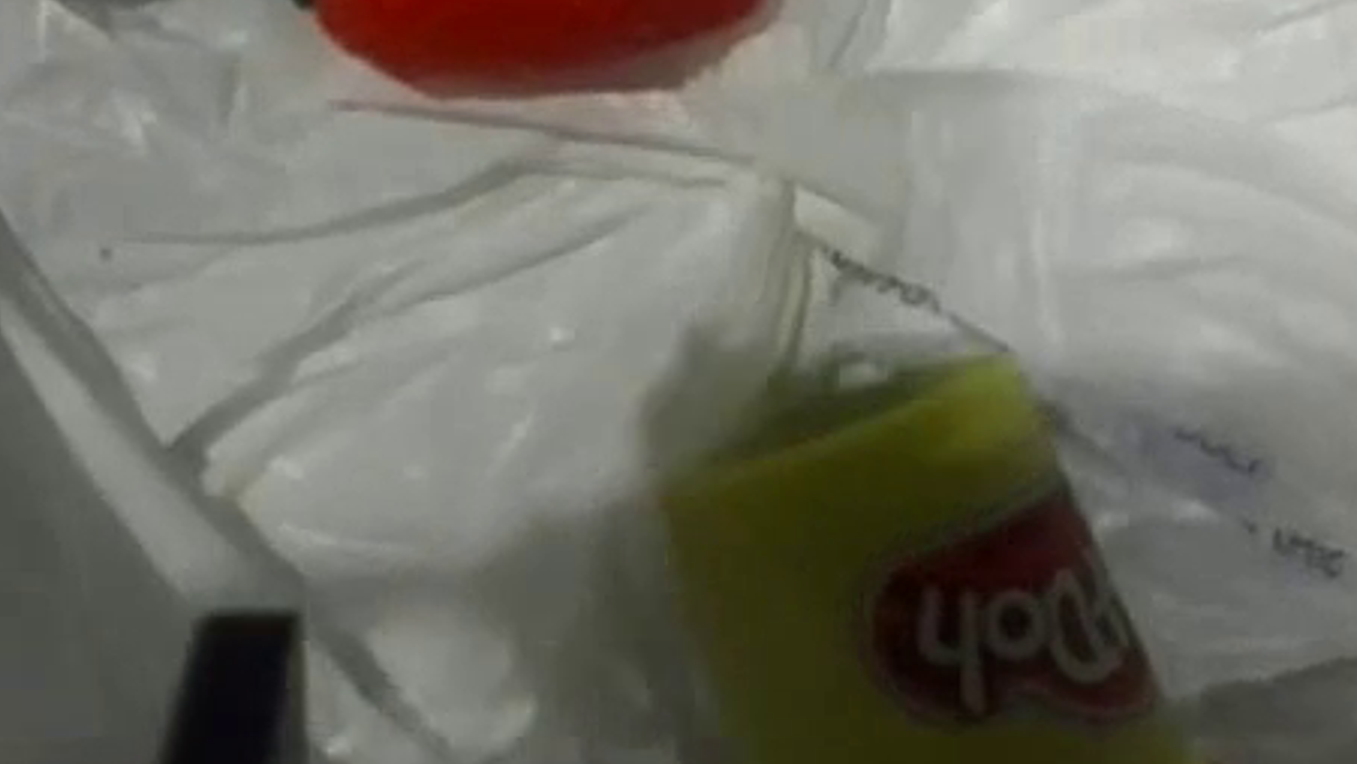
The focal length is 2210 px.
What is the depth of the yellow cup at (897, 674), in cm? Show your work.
Physical span ~ 4.1 cm
Edges: (725, 721), (1123, 613)
Apparent span = sqrt((1123 - 725)**2 + (721 - 613)**2) = 412 px
Distance from the camera = focal length * physical span / apparent span = 2210 * 4.1 / 412 = 22.0 cm
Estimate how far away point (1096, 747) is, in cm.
21.6
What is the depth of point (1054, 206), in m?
0.228
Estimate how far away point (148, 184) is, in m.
0.231
